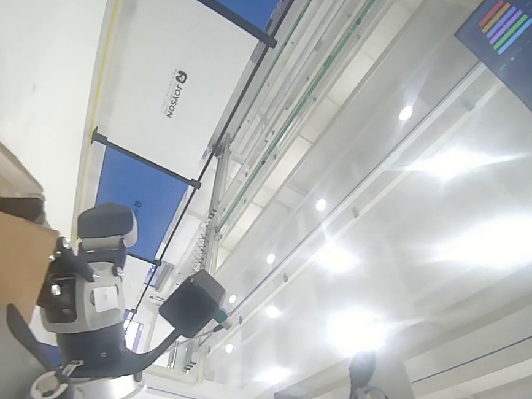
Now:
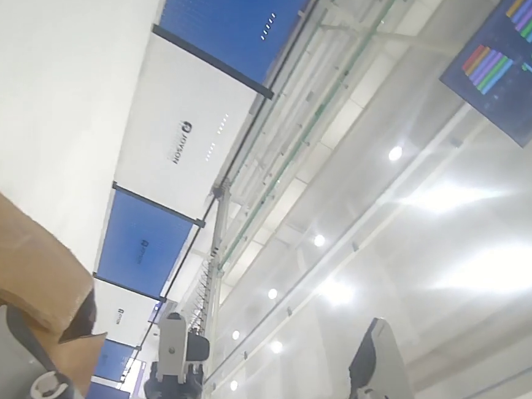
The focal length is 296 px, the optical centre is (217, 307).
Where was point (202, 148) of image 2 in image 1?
[198, 100]
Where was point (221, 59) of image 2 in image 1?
[220, 1]
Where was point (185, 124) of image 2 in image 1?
[179, 74]
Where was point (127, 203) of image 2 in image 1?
[117, 160]
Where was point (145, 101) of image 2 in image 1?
[137, 47]
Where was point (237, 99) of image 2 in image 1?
[236, 46]
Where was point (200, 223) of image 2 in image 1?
[196, 183]
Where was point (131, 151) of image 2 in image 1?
[122, 103]
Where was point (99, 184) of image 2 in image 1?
[64, 148]
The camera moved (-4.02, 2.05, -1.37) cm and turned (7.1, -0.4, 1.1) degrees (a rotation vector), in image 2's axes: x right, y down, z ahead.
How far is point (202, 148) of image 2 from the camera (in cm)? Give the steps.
In image 1: (198, 100)
Lens distortion: small
Corrected for the turn = (198, 100) rotated by (-7.1, 0.4, -1.1) degrees = (198, 151)
Disparity in x = 198 - 202 = -4 px, too small to triangulate
Depth by eye ~ 291.0 cm
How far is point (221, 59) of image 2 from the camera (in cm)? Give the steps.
In image 1: (220, 1)
Lens distortion: too large to triangulate
Depth by eye ~ 240.8 cm
